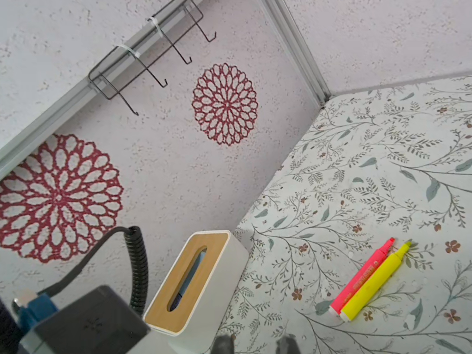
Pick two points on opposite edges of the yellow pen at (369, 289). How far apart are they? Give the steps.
Actual span ≈ 12.1 cm
Endpoints: (343, 319), (410, 244)
Span in the image = √((410 - 343)² + (319 - 244)²) = 101 px
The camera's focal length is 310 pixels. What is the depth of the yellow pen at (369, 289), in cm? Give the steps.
Distance = focal length × actual span / span in the image = 310 × 12.1 / 101 = 37.1 cm
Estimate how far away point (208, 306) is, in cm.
48.4
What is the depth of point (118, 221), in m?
0.59
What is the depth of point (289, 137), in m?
0.82
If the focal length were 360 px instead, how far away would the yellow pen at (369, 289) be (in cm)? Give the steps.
Distance = focal length × actual span / span in the image = 360 × 12.1 / 101 = 43.1 cm
